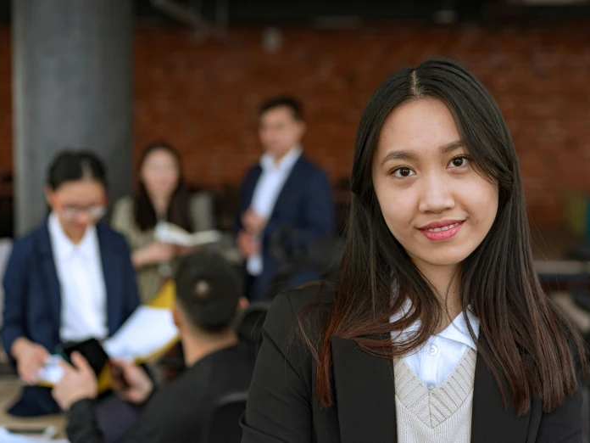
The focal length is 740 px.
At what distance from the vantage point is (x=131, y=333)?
7.82 ft

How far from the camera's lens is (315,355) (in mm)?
993

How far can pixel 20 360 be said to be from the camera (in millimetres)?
2226

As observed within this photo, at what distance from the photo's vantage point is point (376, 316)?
1.04 meters

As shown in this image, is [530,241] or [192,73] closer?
[530,241]

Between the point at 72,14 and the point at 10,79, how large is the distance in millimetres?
7332

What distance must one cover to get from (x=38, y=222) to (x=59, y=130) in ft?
1.57

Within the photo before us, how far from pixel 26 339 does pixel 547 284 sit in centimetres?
162

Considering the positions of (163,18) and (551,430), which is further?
(163,18)

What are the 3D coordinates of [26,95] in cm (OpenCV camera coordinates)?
(-135, -63, 373)

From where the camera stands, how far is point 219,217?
24.1 feet

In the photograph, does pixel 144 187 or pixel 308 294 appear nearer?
pixel 308 294

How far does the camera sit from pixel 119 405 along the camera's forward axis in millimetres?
2109

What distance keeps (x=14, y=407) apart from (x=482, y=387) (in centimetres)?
162

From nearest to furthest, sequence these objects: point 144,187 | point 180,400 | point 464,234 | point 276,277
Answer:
point 464,234, point 180,400, point 276,277, point 144,187

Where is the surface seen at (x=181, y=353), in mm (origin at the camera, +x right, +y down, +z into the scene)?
(-457, 533, 3006)

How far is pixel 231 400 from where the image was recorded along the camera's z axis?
164 centimetres

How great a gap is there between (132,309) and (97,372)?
66 centimetres

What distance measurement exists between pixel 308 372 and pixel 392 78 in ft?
1.35

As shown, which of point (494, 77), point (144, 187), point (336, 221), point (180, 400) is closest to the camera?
point (180, 400)

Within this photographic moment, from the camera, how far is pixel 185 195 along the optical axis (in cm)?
373

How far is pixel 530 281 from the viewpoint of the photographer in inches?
43.6

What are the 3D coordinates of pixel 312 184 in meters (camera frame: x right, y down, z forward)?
(0.09, -0.19, 3.82)
